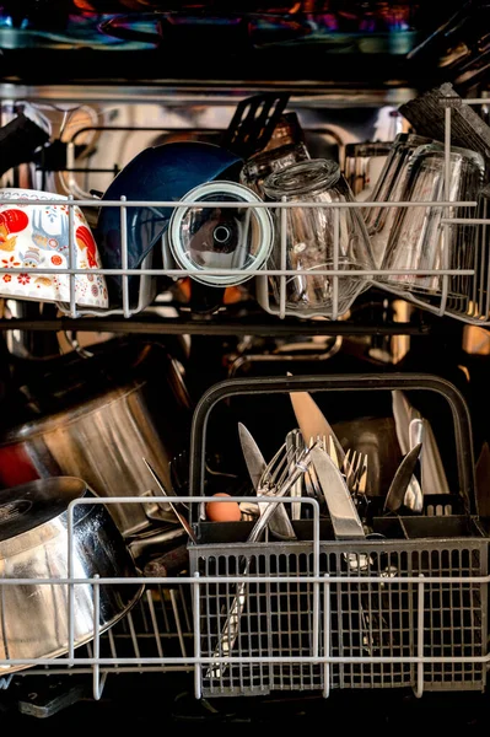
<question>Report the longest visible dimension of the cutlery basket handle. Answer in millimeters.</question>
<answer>216 mm</answer>
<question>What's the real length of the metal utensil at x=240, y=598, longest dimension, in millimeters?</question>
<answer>188 mm</answer>
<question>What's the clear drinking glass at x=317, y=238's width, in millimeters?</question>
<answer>74 mm</answer>
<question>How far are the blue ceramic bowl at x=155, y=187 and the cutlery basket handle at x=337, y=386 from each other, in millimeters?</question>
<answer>210 mm</answer>
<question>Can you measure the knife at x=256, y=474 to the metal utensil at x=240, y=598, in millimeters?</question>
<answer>110 mm</answer>
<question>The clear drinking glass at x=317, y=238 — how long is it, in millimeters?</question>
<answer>122 mm</answer>
